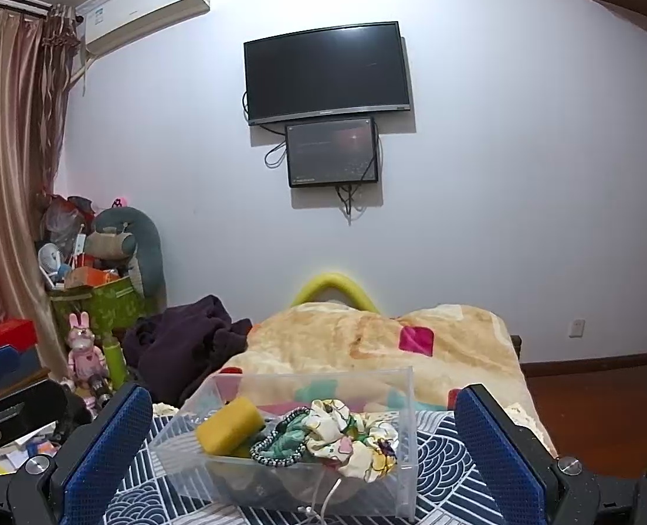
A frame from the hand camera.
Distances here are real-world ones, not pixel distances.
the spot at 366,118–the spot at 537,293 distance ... 3.7 ft
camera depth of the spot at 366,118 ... 4.8 ft
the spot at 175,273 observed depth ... 6.1 ft
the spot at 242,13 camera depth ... 5.0 ft
